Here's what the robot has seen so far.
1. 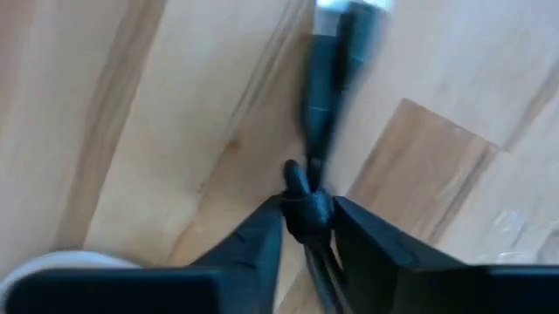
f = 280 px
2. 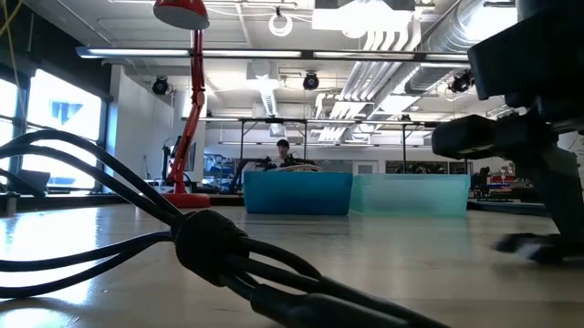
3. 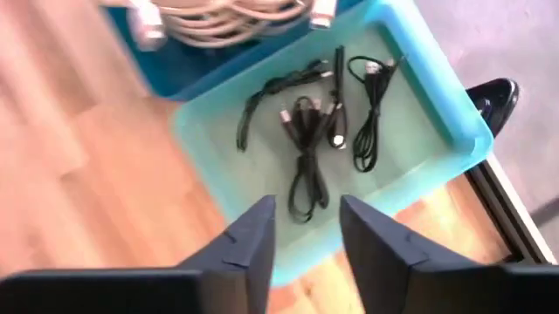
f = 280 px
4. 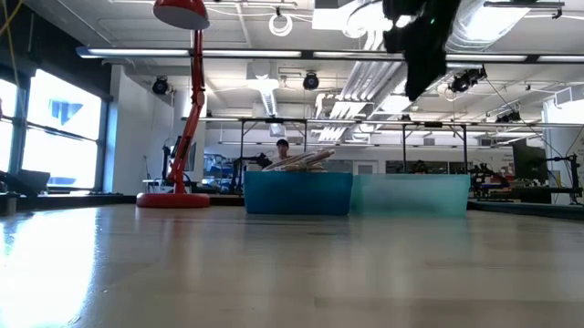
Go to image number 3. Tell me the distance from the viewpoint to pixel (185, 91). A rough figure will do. approximately 25 centimetres
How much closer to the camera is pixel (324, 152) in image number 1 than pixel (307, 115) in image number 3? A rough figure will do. 22 centimetres
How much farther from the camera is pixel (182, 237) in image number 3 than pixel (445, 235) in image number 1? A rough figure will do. 22 centimetres
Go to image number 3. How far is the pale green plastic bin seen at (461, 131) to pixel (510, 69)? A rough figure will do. approximately 116 centimetres
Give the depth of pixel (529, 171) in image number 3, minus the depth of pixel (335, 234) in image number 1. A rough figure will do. 103 centimetres
